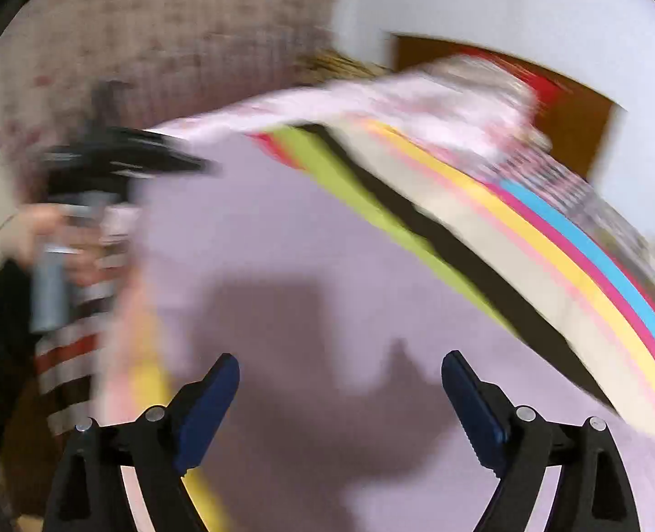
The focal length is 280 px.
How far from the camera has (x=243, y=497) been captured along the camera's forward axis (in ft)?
0.364

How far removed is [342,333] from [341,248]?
74mm

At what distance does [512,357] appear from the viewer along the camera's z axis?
6.21 inches

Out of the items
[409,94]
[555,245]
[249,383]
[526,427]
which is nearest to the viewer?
[526,427]

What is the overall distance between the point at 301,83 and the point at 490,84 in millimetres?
1300

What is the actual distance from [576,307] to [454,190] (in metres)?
0.206

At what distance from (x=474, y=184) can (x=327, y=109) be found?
79.9cm

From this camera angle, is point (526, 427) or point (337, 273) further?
point (337, 273)

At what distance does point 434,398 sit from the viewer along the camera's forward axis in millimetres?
145

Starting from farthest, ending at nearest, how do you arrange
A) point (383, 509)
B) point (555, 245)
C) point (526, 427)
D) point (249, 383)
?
point (555, 245) > point (249, 383) > point (383, 509) > point (526, 427)

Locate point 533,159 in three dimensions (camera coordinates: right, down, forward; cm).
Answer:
(86.6, -47.2, 90.4)

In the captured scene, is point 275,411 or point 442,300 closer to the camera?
point 275,411

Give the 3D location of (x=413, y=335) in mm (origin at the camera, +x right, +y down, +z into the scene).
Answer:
(56, 45, 175)

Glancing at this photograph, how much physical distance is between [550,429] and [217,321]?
0.652 feet

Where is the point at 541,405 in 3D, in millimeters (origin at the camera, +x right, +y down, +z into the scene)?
(141, 90, 129)

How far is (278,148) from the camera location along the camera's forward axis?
0.368 meters

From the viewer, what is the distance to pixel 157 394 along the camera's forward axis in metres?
0.152

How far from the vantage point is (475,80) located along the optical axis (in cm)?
85.5

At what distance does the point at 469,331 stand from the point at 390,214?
143 millimetres

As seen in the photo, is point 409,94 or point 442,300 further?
point 409,94

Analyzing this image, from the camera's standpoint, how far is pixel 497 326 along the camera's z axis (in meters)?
0.175

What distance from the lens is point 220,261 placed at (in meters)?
0.224

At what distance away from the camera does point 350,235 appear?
0.763 feet
